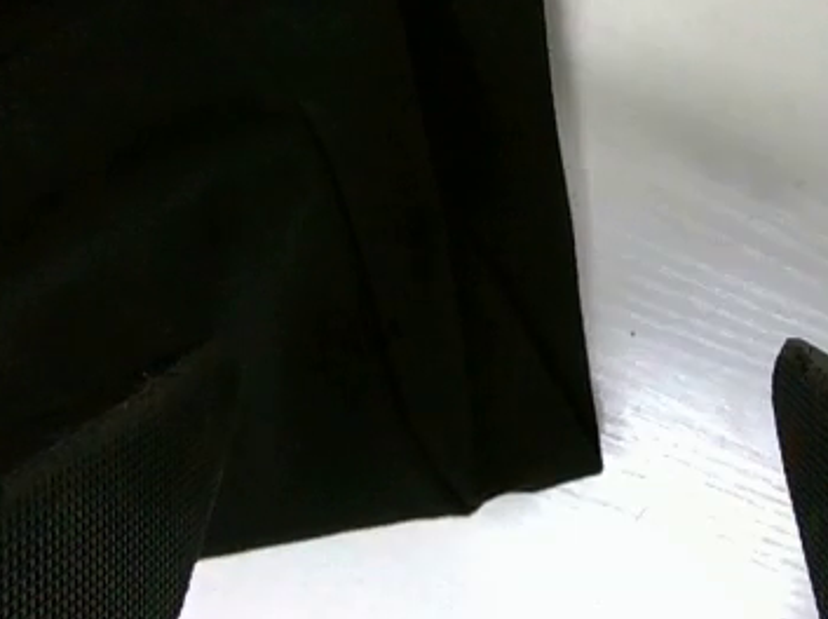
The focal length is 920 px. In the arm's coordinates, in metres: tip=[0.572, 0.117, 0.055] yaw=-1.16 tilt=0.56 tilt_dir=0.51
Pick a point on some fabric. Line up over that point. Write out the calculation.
Fabric: pixel (160, 66)
Where the gripper would land: (521, 282)
Offset right in the picture ~ -0.067 m
Offset up in the picture ~ 0.041 m
Picture right, in the arm's axes = (cos(yaw), sin(yaw)) = (cos(-1.16), sin(-1.16)) = (0.399, -0.917)
Picture up, in the arm's axes = (-sin(yaw), cos(yaw)) = (0.917, 0.399)
Move = offset right * picture right + offset up * picture up = -0.067 * (0.399, -0.917) + 0.041 * (0.917, 0.399) = (0.011, 0.078) m
Target = tip + move = (0.572, 0.117) + (0.011, 0.078) = (0.583, 0.195) m
Distance to move = sqrt(0.011**2 + 0.078**2) = 0.079 m
Lined up before moving (within 0.02 m)? 0.079 >= 0.02, so no
